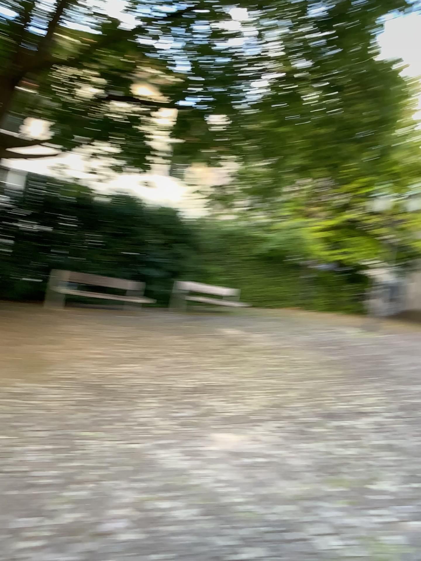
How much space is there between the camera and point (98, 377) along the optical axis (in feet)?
15.3

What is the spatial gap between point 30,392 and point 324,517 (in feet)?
8.70

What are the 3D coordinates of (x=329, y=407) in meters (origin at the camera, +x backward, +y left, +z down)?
(-4.56, -1.17, 1.31)

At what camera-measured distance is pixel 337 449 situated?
3570 millimetres

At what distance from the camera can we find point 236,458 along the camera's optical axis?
3.17 meters

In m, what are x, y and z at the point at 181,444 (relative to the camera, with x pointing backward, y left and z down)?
(-3.26, 0.19, 1.20)

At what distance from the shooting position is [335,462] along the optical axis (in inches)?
130

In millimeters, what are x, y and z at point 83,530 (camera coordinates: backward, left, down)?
(-2129, 578, 1172)

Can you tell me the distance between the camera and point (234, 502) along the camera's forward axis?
101 inches

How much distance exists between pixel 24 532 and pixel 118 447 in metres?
1.06

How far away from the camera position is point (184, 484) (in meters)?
2.69

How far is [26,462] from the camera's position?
107 inches

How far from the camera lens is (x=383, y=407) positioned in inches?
188

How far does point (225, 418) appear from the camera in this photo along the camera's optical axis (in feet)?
12.9
